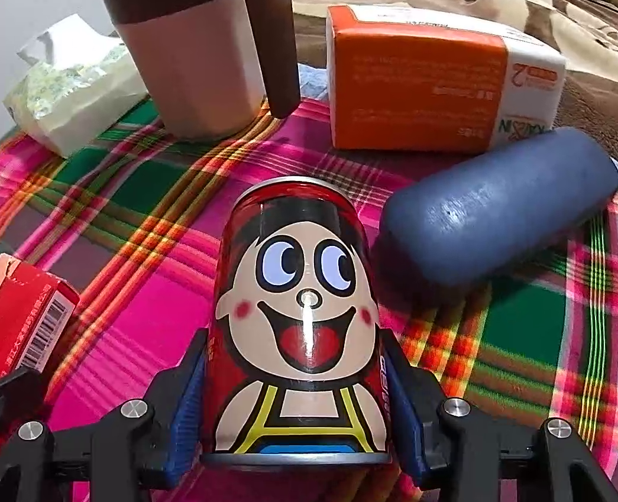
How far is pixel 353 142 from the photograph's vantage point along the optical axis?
7.20 inches

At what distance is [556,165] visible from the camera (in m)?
0.146

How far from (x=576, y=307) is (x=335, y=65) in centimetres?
15.6

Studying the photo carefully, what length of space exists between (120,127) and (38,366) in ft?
0.652

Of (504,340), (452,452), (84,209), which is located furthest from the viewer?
(84,209)

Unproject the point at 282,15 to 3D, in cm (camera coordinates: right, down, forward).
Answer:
(-1.1, -11.2, 14.6)

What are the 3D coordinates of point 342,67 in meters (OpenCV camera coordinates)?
(0.016, -0.085, 0.153)

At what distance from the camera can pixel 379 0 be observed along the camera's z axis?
0.590m

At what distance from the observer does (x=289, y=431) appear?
0.074 m

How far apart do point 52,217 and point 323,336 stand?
201 mm

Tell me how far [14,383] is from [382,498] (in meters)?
0.135

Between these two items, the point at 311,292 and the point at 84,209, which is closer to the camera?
the point at 311,292

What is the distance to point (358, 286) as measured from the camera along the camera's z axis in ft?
0.338

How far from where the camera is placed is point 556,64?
0.140 metres

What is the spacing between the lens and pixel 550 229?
0.135 m

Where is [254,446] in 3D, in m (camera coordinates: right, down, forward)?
(-0.012, 0.044, 0.073)

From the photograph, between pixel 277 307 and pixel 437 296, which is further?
pixel 437 296

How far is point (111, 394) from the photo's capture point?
123 millimetres

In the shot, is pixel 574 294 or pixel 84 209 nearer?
pixel 574 294

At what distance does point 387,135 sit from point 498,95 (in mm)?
65

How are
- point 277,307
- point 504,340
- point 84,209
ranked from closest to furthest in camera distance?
point 277,307 < point 504,340 < point 84,209

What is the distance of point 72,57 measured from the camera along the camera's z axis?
8.68 inches

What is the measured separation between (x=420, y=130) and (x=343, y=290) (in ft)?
0.382
